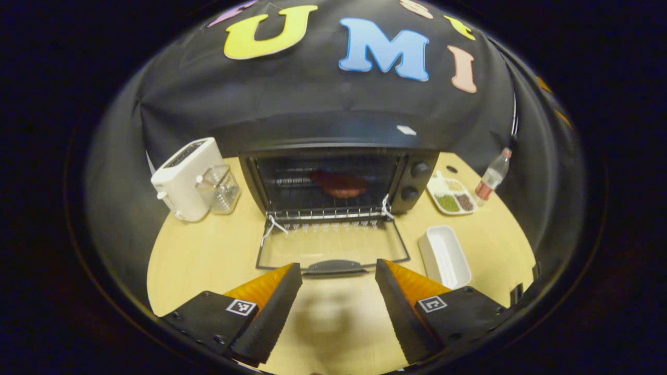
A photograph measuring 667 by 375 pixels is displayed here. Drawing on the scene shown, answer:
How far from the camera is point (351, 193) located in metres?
0.317

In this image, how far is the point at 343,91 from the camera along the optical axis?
45.9 cm

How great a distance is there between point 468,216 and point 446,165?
0.962 feet

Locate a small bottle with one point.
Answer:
(493,174)

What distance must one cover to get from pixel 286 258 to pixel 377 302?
0.611 feet

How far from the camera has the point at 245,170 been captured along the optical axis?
255mm

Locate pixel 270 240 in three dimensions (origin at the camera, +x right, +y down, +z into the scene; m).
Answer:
(-0.130, 0.113, 0.309)

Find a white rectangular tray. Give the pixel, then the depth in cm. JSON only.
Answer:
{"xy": [445, 254], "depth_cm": 26.7}

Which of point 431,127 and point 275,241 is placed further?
point 431,127

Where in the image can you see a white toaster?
(183, 177)

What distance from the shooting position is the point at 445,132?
588 millimetres

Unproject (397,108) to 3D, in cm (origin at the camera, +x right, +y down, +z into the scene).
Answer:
(23.1, -35.0, 51.5)

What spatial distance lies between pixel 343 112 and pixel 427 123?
14.11 inches

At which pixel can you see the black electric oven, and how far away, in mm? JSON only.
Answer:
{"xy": [417, 156], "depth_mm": 255}

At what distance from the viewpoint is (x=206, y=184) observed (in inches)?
11.22

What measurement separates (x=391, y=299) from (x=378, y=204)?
25.3cm

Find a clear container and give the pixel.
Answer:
(218,187)

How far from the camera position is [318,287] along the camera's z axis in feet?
0.789

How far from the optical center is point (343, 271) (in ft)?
0.775

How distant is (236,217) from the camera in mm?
360

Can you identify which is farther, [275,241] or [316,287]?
[275,241]

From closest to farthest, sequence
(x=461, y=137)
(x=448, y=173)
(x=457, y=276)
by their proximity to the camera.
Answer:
(x=457, y=276) < (x=448, y=173) < (x=461, y=137)
